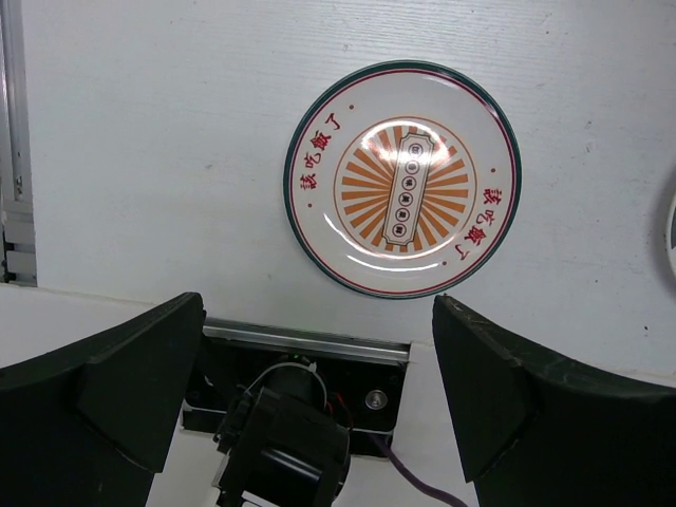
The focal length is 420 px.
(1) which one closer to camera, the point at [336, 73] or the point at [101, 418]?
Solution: the point at [101, 418]
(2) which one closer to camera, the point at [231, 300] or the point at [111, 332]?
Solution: the point at [111, 332]
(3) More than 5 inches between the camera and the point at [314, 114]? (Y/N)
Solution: Y
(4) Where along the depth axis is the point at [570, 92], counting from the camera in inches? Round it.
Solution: 13 inches
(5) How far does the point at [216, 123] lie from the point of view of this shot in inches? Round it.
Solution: 13 inches
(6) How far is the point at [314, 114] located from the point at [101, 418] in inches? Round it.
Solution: 11 inches
